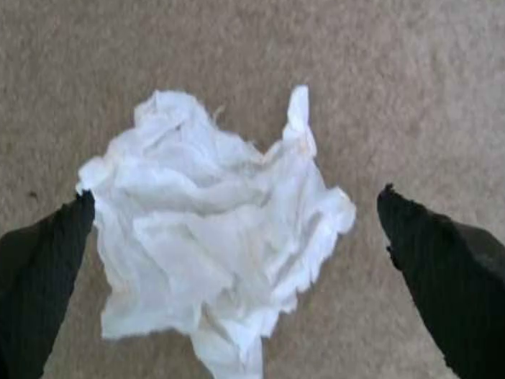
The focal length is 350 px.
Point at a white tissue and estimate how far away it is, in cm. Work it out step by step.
Position in the image: (215, 228)
Opposite edges: (106, 153), (316, 277)
Size in pixels = √((316 − 106)² + (277 − 153)²) = 244 px
Real size ≈ 9.5 cm
Distance = focal length × real size ÷ size in pixels = 350 × 9.5 ÷ 244 = 13.6 cm
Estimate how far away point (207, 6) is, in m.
0.167
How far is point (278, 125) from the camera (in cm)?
16.4
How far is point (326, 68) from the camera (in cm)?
16.8
